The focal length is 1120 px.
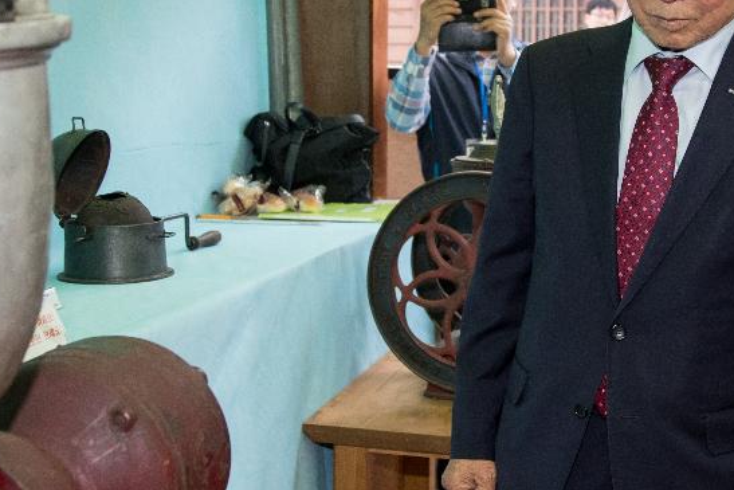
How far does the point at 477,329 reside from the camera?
1790mm

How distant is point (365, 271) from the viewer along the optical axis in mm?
3081

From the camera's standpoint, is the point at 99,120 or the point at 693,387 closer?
the point at 693,387

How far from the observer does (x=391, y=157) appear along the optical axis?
5849 mm

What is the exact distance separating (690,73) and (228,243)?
153 cm

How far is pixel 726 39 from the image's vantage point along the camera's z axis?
5.31ft

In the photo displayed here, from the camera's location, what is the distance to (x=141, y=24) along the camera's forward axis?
3.18m

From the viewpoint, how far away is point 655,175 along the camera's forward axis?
5.34ft

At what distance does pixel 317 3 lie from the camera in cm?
432

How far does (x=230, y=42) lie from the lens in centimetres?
381

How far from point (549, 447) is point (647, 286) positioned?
0.29 m

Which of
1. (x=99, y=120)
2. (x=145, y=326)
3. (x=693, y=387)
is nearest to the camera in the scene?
(x=693, y=387)

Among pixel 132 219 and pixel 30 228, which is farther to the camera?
pixel 132 219

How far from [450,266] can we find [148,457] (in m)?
1.73

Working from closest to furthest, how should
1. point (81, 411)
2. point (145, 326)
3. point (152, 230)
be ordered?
point (81, 411), point (145, 326), point (152, 230)

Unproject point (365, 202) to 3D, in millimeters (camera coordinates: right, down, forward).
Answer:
(0, -151, 3894)

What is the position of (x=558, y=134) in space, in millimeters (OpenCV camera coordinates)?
(295, -169, 1686)

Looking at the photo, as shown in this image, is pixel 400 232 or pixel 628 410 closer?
pixel 628 410

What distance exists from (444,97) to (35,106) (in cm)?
312

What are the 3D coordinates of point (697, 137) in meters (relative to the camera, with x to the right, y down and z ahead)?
(0.48, -0.16, 1.57)

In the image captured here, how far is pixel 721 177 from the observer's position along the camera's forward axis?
1545 mm

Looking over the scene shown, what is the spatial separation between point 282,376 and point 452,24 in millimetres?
1320

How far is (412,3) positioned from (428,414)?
776 centimetres
